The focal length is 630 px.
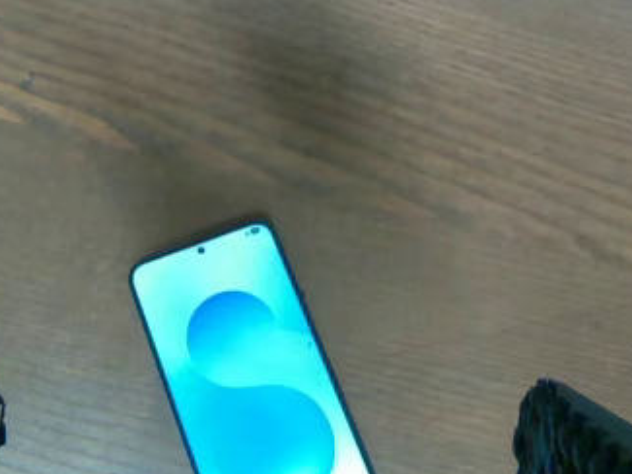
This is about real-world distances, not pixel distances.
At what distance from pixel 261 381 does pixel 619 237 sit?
0.704 feet

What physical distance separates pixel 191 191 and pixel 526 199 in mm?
183

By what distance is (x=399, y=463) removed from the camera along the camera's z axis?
311mm

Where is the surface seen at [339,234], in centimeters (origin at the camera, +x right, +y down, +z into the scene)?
(1.1, -0.2, 33.1)

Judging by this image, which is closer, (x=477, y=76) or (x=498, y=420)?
(x=498, y=420)

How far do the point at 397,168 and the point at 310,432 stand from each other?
0.144 m

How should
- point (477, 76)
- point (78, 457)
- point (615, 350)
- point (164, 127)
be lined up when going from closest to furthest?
1. point (78, 457)
2. point (164, 127)
3. point (615, 350)
4. point (477, 76)

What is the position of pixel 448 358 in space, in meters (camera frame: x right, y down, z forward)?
(0.065, 0.060, 0.328)

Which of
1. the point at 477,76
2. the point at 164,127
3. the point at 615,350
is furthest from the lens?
the point at 477,76

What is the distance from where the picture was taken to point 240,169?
1.075 feet

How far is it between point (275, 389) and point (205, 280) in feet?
0.197

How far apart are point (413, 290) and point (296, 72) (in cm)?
13.4

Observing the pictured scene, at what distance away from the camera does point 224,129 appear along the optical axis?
331mm

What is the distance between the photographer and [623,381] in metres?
0.345

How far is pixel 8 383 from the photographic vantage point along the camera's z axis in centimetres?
28.1

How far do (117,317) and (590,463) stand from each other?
250 mm

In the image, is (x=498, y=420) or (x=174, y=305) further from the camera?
(x=498, y=420)

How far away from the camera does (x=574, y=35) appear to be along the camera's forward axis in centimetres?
39.3

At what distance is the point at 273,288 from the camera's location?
306 mm

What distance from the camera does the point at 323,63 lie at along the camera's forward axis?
35.3cm

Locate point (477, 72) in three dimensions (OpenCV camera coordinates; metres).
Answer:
(0.093, -0.096, 0.373)

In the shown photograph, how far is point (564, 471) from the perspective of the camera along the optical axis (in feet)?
0.293

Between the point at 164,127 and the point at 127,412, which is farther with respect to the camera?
the point at 164,127
